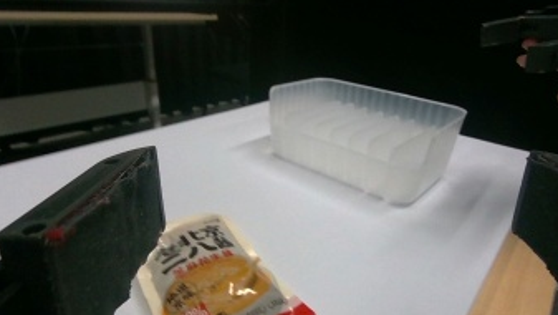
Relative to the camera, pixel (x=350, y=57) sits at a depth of 124.5 centimetres.
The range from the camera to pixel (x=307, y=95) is 54.4 centimetres.
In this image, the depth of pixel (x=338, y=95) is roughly 55.5 centimetres.
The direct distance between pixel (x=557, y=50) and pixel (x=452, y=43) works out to 70.0 centimetres.
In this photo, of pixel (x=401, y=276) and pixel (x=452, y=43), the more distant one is pixel (x=452, y=43).
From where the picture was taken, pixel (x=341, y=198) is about 40.7 centimetres away.
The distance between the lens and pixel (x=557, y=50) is 27.8 centimetres.
